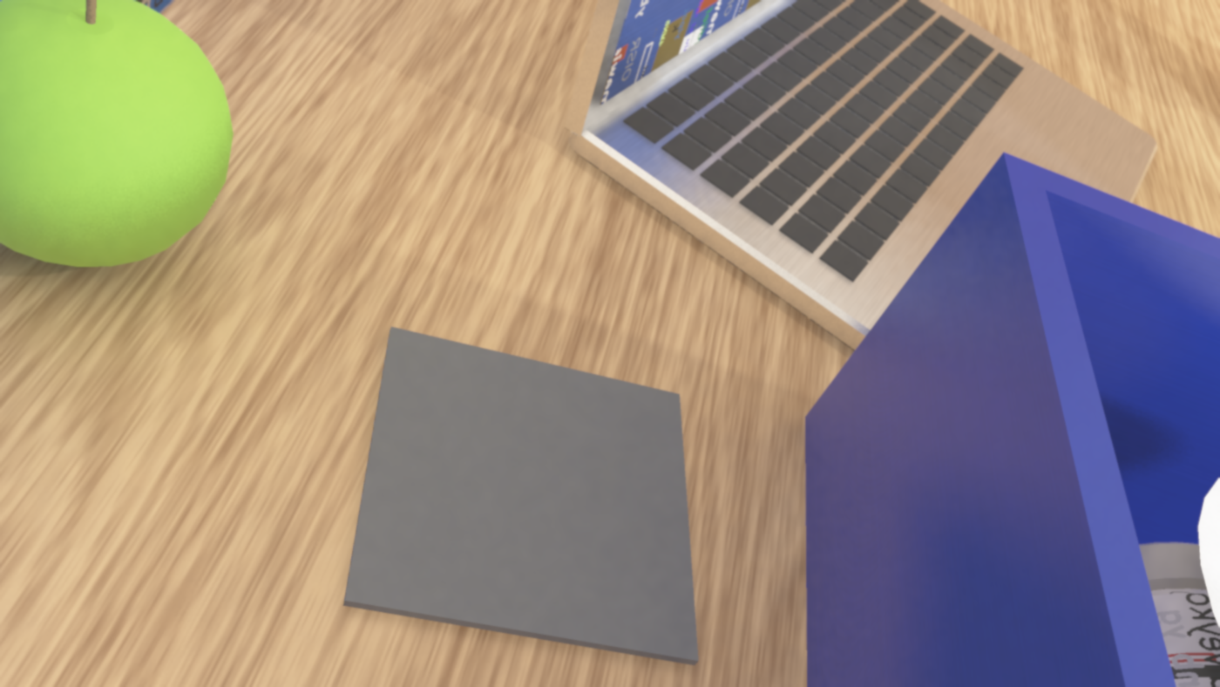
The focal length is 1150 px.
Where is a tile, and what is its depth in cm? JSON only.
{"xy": [525, 502], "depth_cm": 32.9}
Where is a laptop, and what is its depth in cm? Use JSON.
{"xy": [827, 134], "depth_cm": 50.6}
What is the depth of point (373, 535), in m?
0.30
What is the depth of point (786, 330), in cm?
42.6
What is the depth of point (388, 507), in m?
0.31
